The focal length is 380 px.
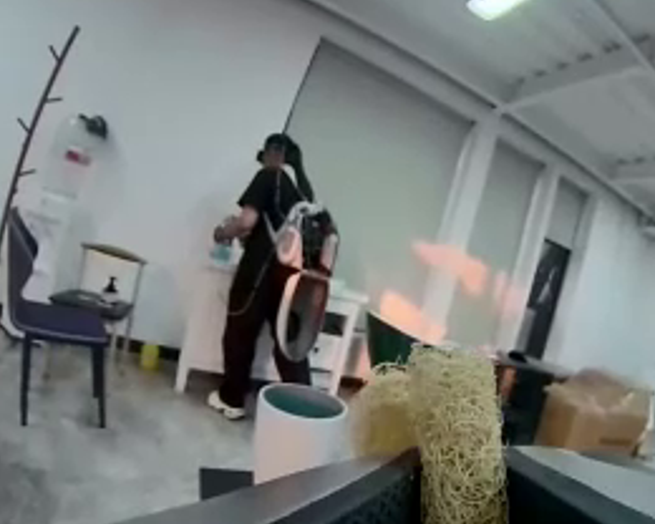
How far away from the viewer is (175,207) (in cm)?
258.7

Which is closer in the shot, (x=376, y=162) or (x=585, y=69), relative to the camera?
(x=585, y=69)

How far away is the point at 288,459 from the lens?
12.39 inches

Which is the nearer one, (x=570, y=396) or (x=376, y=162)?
(x=570, y=396)

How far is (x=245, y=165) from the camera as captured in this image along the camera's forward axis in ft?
8.90

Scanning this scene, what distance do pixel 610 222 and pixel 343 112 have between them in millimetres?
3442

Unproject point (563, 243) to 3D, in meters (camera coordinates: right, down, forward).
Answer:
(2.615, -0.223, 3.721)

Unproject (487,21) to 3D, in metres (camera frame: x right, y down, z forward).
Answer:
(1.037, -1.759, 2.295)

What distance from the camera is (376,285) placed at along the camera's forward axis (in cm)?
315.2

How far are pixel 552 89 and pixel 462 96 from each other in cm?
88.8

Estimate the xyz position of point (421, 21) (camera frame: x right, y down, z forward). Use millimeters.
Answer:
(625, -1877, 2614)

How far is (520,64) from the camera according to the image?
2.60m

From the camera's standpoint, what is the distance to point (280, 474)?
1.040 feet

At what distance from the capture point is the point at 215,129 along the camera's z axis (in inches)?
103.63

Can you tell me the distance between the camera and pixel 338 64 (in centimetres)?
291.4

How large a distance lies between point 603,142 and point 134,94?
160.93 inches

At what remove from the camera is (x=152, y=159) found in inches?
99.33

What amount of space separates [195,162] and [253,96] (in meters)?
0.61

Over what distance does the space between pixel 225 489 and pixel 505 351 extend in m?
3.57

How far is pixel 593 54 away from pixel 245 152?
2595 millimetres

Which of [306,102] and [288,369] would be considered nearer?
[288,369]
